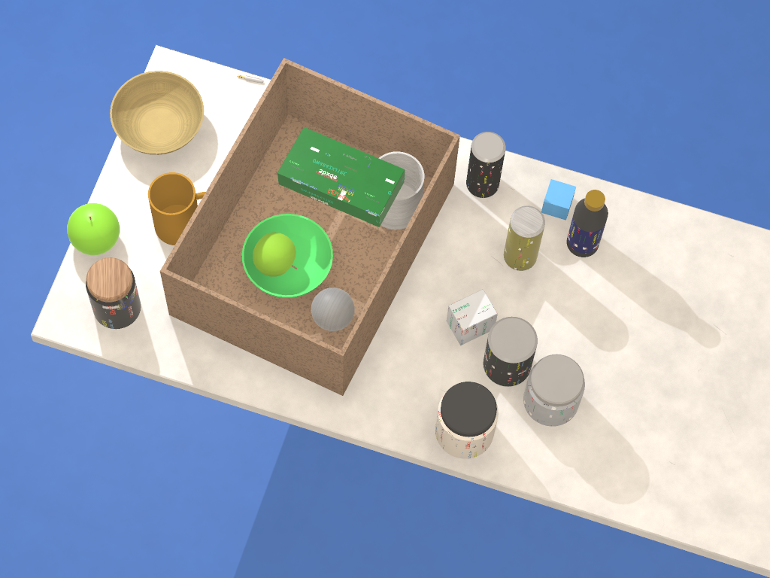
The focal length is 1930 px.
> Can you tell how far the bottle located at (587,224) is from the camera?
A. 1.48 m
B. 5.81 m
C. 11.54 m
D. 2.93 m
D
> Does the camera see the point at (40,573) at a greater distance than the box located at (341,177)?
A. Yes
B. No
A
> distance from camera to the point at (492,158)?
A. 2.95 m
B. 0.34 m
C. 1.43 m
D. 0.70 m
A
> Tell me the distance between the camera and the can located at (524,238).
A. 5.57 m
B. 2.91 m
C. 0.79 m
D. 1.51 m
B
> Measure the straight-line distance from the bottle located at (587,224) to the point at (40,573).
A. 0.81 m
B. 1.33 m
B
